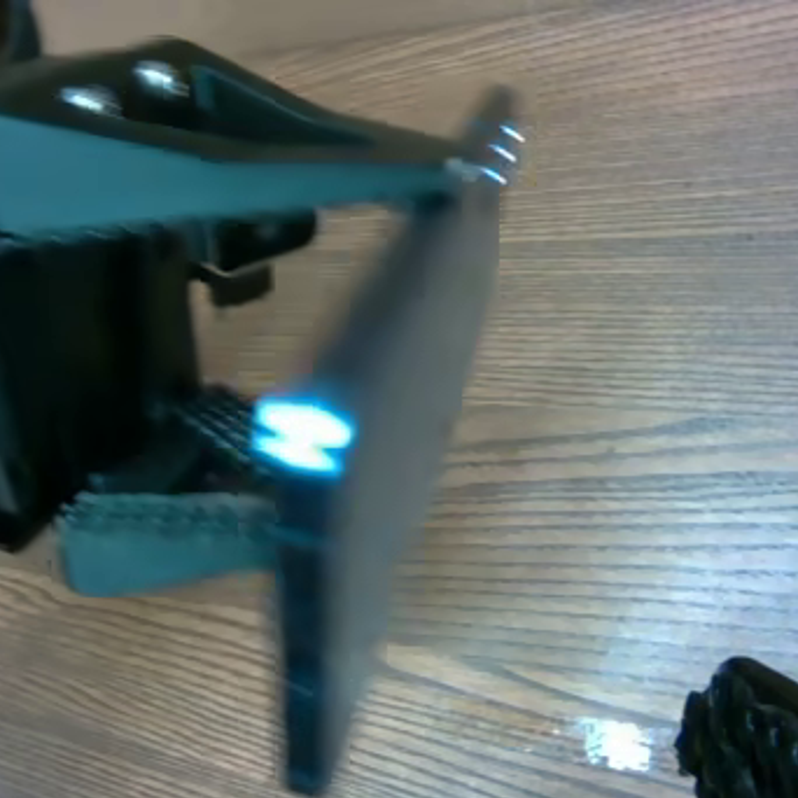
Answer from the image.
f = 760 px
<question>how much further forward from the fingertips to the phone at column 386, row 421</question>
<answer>about 11 mm</answer>
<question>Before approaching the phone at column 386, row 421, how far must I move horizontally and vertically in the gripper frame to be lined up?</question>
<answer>5 mm right; 33 mm up</answer>
